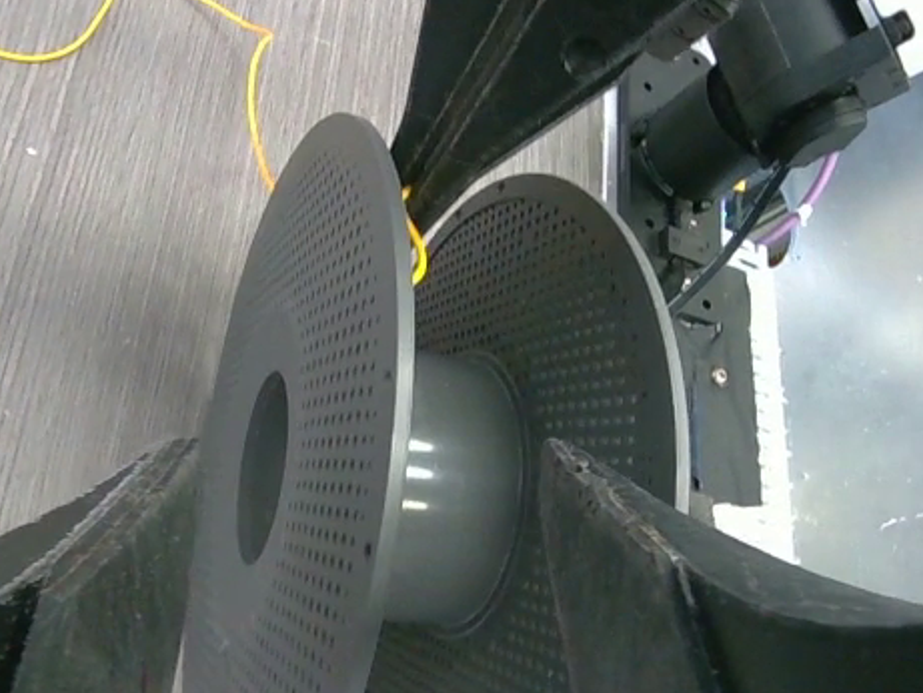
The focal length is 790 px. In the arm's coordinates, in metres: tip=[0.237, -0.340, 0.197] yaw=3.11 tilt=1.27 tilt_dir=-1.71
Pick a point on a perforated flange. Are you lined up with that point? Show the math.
Perforated flange: at (309, 415)
Going straight down, the gripper lands at: (370, 457)
Gap right in the image ≈ -0.006 m
Gap up in the image ≈ 0.014 m
Image right, in the arm's axes = (cos(yaw), sin(yaw)) = (cos(3.11), sin(3.11)) = (-1.000, 0.032)
Image up, in the arm's axes = (-sin(yaw), cos(yaw)) = (-0.032, -1.000)
Move = gap right × image right + gap up × image up = -0.006 × (-1.000, 0.032) + 0.014 × (-0.032, -1.000) = (0.006, -0.014) m
New position = tip + move = (0.237, -0.340) + (0.006, -0.014) = (0.243, -0.354) m
Distance to move = √(0.006² + (-0.014)²) = 0.015 m
Lined up (within 0.02 m)? 0.015 < 0.02, so yes
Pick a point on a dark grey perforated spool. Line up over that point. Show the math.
Dark grey perforated spool: at (539, 285)
Going straight down, the gripper lands at: (370, 457)
Gap right in the image ≈ 0.055 m
Gap up in the image ≈ 0.057 m
Image right, in the arm's axes = (cos(yaw), sin(yaw)) = (cos(3.11), sin(3.11)) = (-1.000, 0.032)
Image up, in the arm's axes = (-sin(yaw), cos(yaw)) = (-0.032, -1.000)
Move = gap right × image right + gap up × image up = 0.055 × (-1.000, 0.032) + 0.057 × (-0.032, -1.000) = (-0.057, -0.055) m
New position = tip + move = (0.237, -0.340) + (-0.057, -0.055) = (0.180, -0.395) m
Distance to move = √((-0.057)² + (-0.055)²) = 0.079 m
Lined up before the move (within 0.02 m)? 0.079 ≥ 0.02, so no
